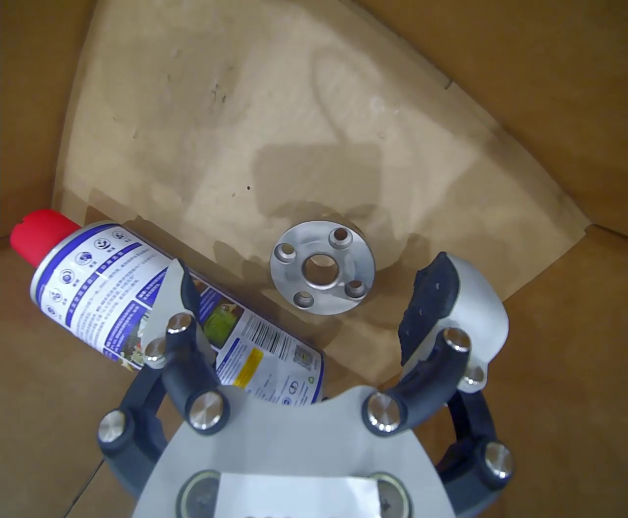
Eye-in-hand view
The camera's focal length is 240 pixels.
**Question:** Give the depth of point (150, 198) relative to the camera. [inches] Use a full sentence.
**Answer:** Seen from the camera, point (150, 198) lies at a depth of 5.7 inches.

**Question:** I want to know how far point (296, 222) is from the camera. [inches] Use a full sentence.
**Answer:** Looking through the camera, point (296, 222) is about 5.5 inches away.

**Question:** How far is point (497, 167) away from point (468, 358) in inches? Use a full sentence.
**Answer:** As the crow flies, point (497, 167) to point (468, 358) is 4.0 inches.

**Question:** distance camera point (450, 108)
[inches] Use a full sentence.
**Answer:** Along the camera's viewing axis, point (450, 108) is 4.1 inches out.

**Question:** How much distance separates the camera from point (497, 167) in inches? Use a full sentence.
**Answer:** The distance between the lens and point (497, 167) is 4.4 inches.

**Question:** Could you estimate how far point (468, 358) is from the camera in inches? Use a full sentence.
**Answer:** The camera sees point (468, 358) at a depth of 2.5 inches.

